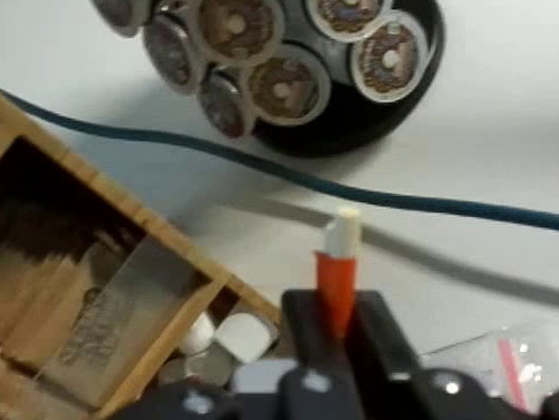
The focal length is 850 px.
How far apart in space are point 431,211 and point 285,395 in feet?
1.20

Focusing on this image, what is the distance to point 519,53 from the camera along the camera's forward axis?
0.53 meters

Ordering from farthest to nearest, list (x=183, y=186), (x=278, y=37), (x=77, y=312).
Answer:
1. (x=183, y=186)
2. (x=278, y=37)
3. (x=77, y=312)

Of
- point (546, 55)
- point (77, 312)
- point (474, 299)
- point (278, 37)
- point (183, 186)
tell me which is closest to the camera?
point (77, 312)

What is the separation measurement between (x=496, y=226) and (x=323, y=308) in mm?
344

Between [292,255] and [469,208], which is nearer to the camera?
[469,208]

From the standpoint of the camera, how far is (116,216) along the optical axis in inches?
13.81

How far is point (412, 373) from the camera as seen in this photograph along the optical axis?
0.14 m

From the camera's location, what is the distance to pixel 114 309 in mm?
364

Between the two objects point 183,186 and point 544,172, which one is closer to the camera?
point 544,172

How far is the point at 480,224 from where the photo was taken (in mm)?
489

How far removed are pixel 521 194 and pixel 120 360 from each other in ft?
0.81

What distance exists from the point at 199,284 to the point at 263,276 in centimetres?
15.9

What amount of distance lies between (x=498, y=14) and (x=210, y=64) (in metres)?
0.19

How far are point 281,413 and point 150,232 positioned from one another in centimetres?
23.4

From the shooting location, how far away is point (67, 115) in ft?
2.33

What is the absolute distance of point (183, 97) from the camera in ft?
2.14

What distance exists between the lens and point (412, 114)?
0.55m

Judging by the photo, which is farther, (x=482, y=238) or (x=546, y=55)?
(x=546, y=55)

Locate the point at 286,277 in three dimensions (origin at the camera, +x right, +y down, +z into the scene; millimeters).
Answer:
(3, 42, 528)

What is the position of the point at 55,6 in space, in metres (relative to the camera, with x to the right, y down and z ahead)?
(-0.212, -0.192, 0.791)

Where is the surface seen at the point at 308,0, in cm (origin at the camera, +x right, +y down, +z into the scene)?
(1.3, -10.7, 44.5)

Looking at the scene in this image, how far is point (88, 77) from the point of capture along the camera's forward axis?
0.72 meters
